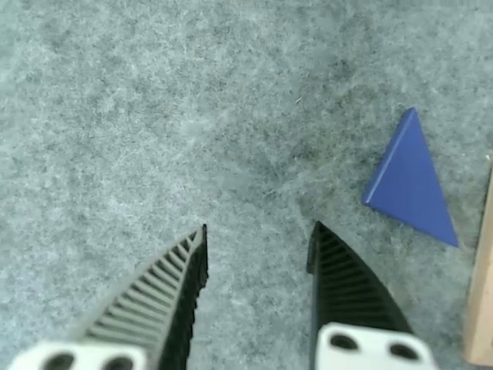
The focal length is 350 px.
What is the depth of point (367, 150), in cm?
16.6
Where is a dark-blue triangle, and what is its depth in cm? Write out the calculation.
Position in the image: (408, 181)
Edge pixels: (361, 200), (436, 176)
Span in pixels = sqrt((436 - 361)^2 + (200 - 176)^2) = 79 px
Physical span ≈ 3.5 cm
Depth = focal length * physical span / span in pixels = 350 * 3.5 / 79 = 15.5 cm
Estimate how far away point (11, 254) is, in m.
0.167
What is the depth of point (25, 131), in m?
0.163
